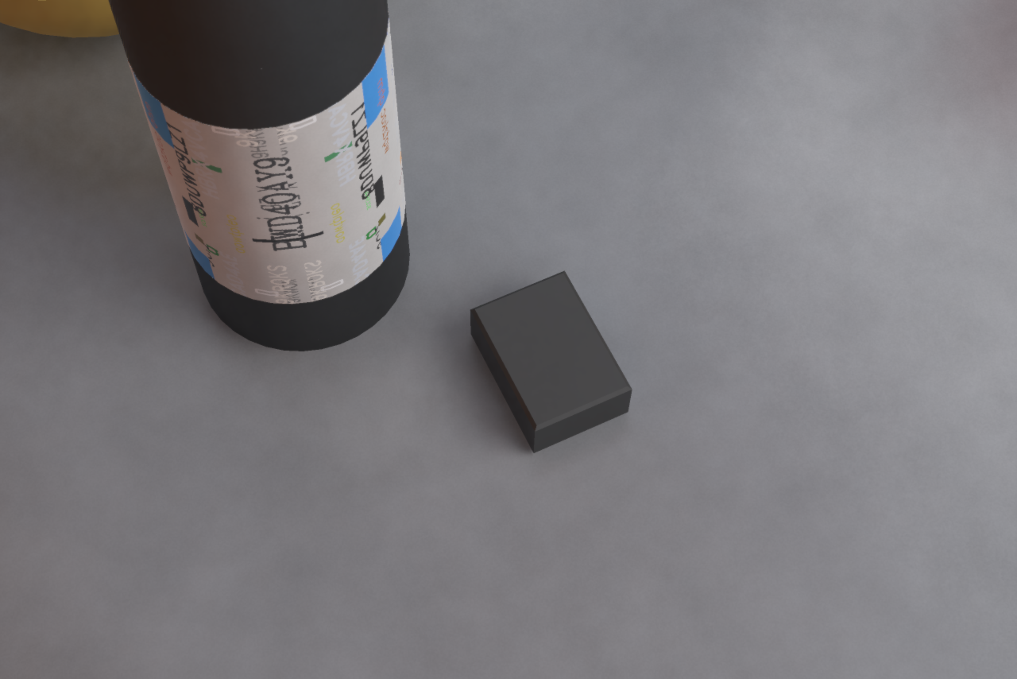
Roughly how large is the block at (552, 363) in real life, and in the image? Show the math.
Physical size ≈ 6.2 cm
Endpoints: (514, 291), (587, 429)
Size in pixels = sqrt((587 - 514)^2 + (429 - 291)^2) = 156 px
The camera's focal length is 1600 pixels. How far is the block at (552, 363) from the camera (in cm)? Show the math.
Depth = focal length * physical size / size in pixels = 1600 * 6.2 / 156 = 63.6 cm
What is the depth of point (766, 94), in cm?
70.9
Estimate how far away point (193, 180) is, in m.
0.55
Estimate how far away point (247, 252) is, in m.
0.58
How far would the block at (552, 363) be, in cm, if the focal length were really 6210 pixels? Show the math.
Depth = focal length * physical size / size in pixels = 6210 * 6.2 / 156 = 246.8 cm
